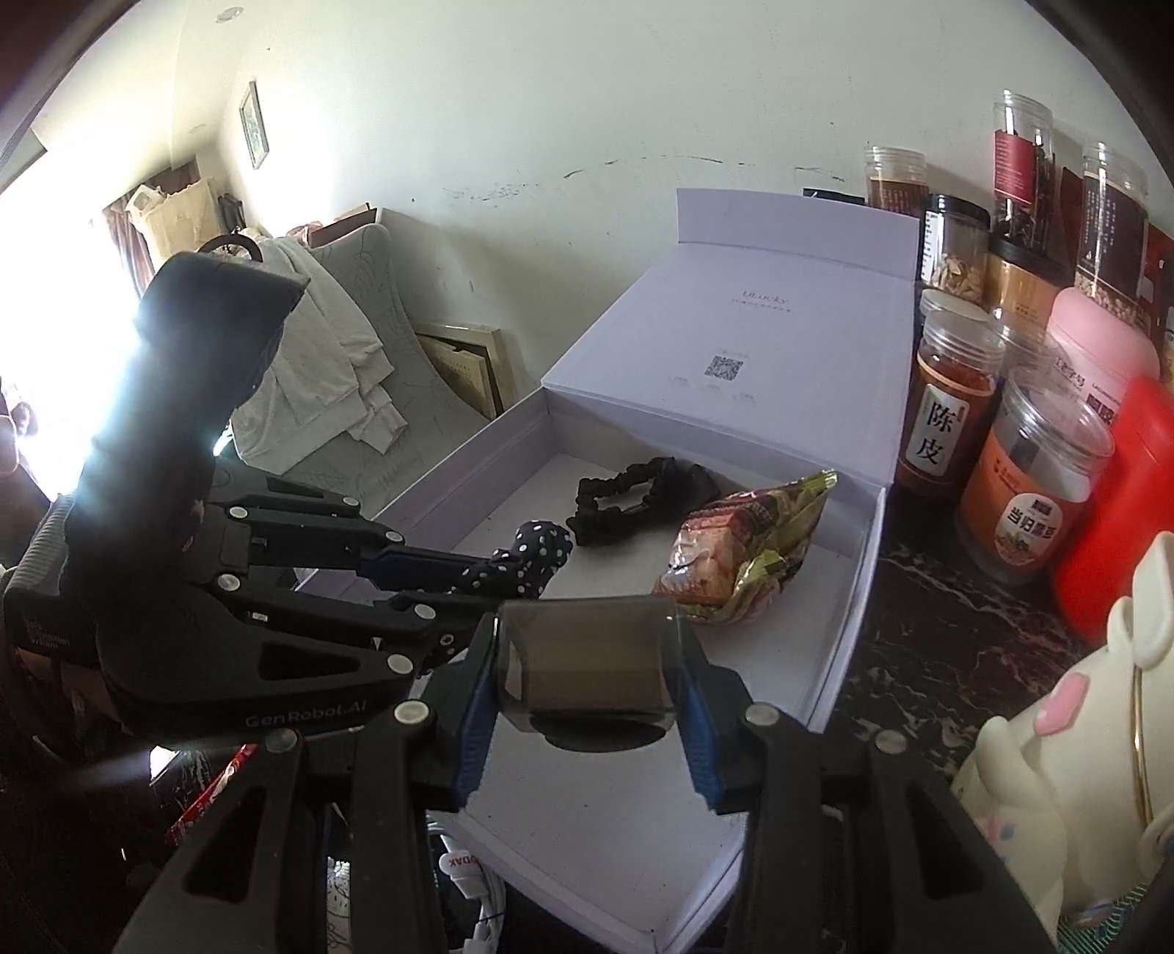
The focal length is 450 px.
If the white box @ (797, 289) had to be moved to sit on the centre marker, should it go right or left?
Left

To bring the white box @ (797, 289) to the middle of the view, should the viewport pan left or right?
Right

